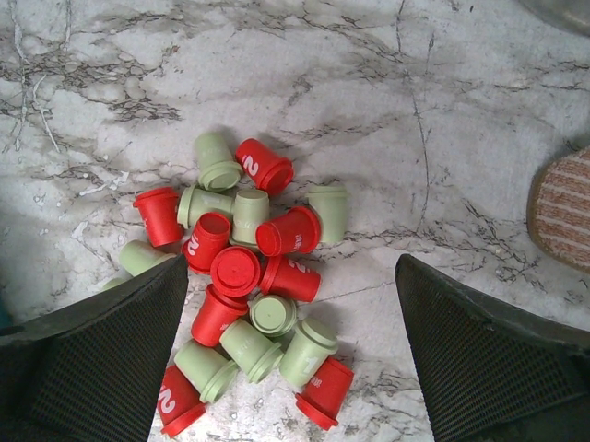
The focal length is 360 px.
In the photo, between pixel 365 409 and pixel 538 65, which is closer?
pixel 365 409

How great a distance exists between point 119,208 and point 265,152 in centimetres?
13.9

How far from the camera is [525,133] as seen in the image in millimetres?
308

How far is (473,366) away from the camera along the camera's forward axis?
0.279 feet

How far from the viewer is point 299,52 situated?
328 millimetres

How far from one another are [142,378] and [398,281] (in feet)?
0.323

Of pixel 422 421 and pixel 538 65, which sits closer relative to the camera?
pixel 422 421

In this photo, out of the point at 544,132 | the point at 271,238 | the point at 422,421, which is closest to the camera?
the point at 271,238

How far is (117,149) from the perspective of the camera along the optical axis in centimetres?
32.2

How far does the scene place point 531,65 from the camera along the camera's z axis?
1.040ft

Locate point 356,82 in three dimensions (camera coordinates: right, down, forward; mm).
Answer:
(53, -126, 322)

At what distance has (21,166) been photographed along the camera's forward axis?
0.323m

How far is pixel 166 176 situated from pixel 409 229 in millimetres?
214

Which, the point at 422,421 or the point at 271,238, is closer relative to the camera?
the point at 271,238

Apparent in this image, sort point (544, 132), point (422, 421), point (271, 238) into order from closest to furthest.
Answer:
point (271, 238) < point (422, 421) < point (544, 132)

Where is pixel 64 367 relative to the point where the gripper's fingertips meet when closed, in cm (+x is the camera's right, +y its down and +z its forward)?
(-4.0, 1.0, -7.9)

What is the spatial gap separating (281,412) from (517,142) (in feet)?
0.979

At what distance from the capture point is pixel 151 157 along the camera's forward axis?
1.048 ft

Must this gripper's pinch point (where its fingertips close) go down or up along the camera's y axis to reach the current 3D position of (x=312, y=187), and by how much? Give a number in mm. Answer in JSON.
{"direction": "up", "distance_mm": 48}

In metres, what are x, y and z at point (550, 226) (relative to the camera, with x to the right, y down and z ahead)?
(0.199, 0.003, 0.282)

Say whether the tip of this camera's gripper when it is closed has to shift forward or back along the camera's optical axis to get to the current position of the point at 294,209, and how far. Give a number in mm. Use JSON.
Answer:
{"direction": "forward", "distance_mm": 132}

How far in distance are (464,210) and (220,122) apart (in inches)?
8.77

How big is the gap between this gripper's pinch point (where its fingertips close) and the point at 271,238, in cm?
10.9

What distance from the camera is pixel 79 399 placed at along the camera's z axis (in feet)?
0.245

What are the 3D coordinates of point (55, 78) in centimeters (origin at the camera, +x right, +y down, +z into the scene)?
(-22.5, -13.5, 33.5)

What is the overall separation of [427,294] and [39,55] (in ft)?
1.330

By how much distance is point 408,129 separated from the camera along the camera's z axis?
31.3 cm
